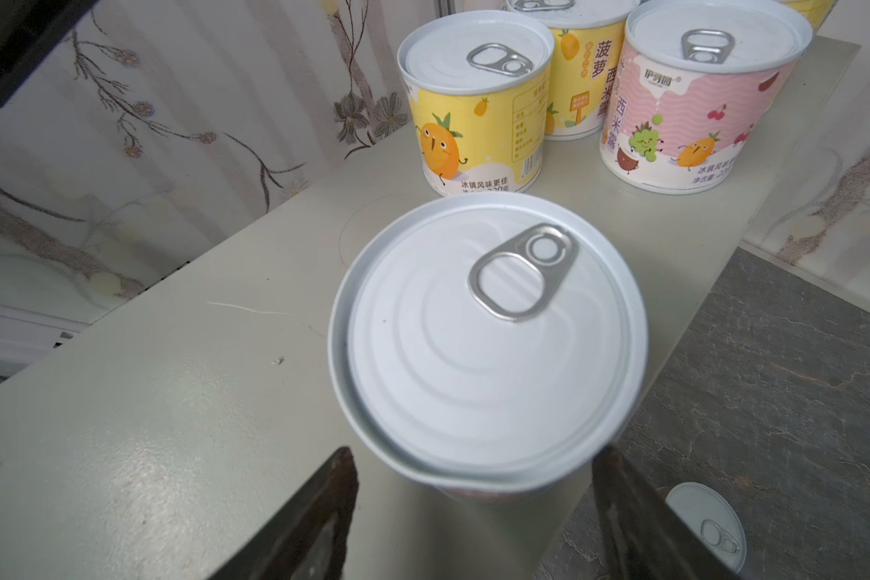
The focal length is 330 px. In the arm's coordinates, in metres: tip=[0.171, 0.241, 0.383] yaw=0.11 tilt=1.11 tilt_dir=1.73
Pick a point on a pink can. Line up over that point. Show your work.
Pink can: at (710, 57)
Where the gripper would land: (470, 465)
Offset right in the picture: about 0.109 m
Offset up in the picture: about 0.140 m
Picture right, in the arm's axes = (cos(yaw), sin(yaw)) = (cos(0.11), sin(0.11)) = (0.994, 0.110)
Picture up, in the arm's axes = (-sin(yaw), cos(yaw)) = (-0.110, 0.994)
Move = offset right * picture right + offset up * picture up = 0.109 * (0.994, 0.110) + 0.140 * (-0.110, 0.994) = (0.093, 0.151) m
Target = tip + move = (0.171, 0.241) + (0.093, 0.151) = (0.264, 0.392) m
Length of the move = sqrt(0.093^2 + 0.151^2) = 0.177 m
Lined up to begin with (within 0.02 m)? 0.177 >= 0.02, so no
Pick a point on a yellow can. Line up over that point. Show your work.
Yellow can: at (475, 59)
Where the gripper would land: (470, 465)
Offset right in the picture: about 0.007 m
Offset up in the picture: about 0.159 m
Picture right, in the arm's axes = (cos(yaw), sin(yaw)) = (cos(0.11), sin(0.11)) = (0.994, 0.110)
Picture up, in the arm's axes = (-sin(yaw), cos(yaw)) = (-0.110, 0.994)
Move = offset right * picture right + offset up * picture up = 0.007 * (0.994, 0.110) + 0.159 * (-0.110, 0.994) = (-0.011, 0.159) m
Target = tip + move = (0.171, 0.241) + (-0.011, 0.159) = (0.160, 0.400) m
Length of the move = sqrt((-0.011)^2 + 0.159^2) = 0.159 m
Lined up to begin with (within 0.02 m)? 0.159 >= 0.02, so no
